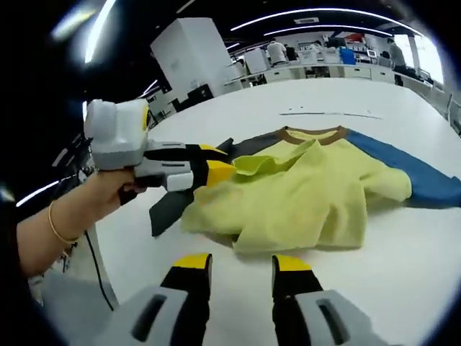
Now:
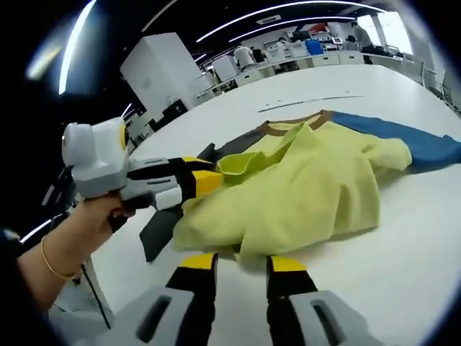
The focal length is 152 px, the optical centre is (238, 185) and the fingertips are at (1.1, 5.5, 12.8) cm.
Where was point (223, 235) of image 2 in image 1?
[226, 225]
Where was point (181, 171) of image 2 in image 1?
[196, 158]
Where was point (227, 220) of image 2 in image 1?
[231, 212]
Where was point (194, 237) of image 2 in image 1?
[200, 222]
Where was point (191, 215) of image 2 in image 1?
[200, 201]
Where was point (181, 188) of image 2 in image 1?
[193, 174]
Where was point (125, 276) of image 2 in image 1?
[128, 247]
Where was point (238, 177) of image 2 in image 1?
[249, 177]
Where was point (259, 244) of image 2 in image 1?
[254, 239]
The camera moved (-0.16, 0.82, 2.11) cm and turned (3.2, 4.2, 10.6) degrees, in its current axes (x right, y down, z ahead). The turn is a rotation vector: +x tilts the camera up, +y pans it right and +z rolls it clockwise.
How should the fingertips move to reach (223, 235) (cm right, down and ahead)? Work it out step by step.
In image 1: (226, 225)
Lens distortion: small
With the camera's turn undone = (226, 225) rotated by (-3.2, -4.2, -10.6) degrees = (223, 237)
Parallax in y = 237 - 235 = 2 px, too small to triangulate
Depth by eye ≈ 14.1 cm
Right of the camera ≈ -1.5 cm
Down from the camera ≈ 4.9 cm
Offset = (right, down, depth) - fingertips = (-1.5, 4.9, 14.1) - (1.1, 5.5, 12.8) = (-2.6, -0.6, 1.3) cm
Would closing now pinch that exact spot? maybe
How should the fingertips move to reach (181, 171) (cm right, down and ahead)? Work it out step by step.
In image 1: (196, 158)
Lens distortion: small
With the camera's turn undone = (196, 158) rotated by (-3.2, -4.2, -10.6) degrees = (181, 175)
Parallax in y = 175 - 171 = 4 px, too small to triangulate
Depth by eye ≈ 19.4 cm
Right of the camera ≈ -7.8 cm
Down from the camera ≈ -1.9 cm
Offset = (right, down, depth) - fingertips = (-7.8, -1.9, 19.4) - (1.1, 5.5, 12.8) = (-8.9, -7.4, 6.6) cm
Would closing now pinch that exact spot? no
